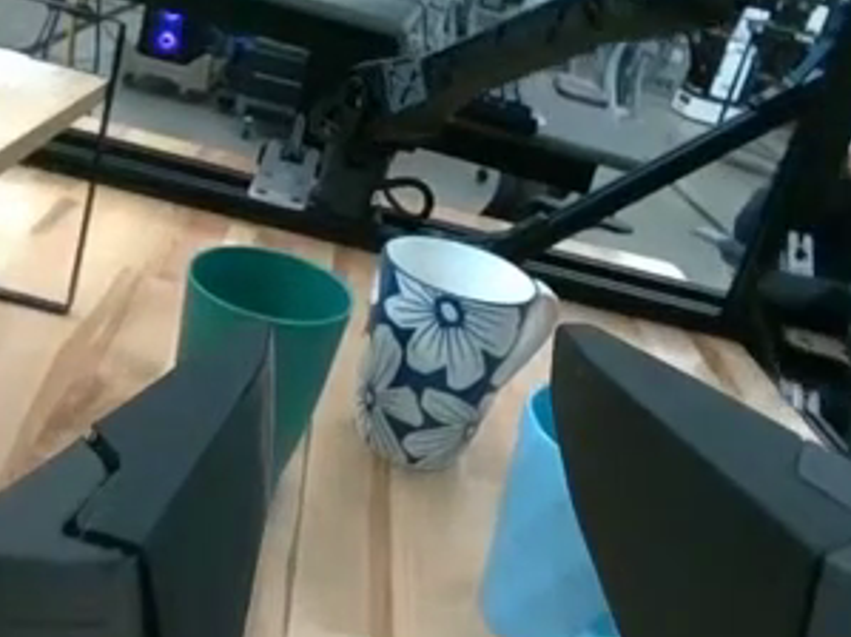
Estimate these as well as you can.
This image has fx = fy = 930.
<question>Do you know how wide the blue mug at <459, 308> is (cm)?</question>
<answer>7.8 centimeters</answer>
<question>Estimate, in the real 3D scene, the distance from the green cup at <271, 280> to the blue mug at <459, 308>. [cm]</question>
<answer>9.6 centimeters</answer>
<question>Could you tell me how long the blue mug at <459, 308> is in the real world (cm)?</question>
<answer>12.2 centimeters</answer>
<question>The blue mug at <459, 308> is how far from the camera (cm)?</question>
<answer>46.8 centimeters</answer>
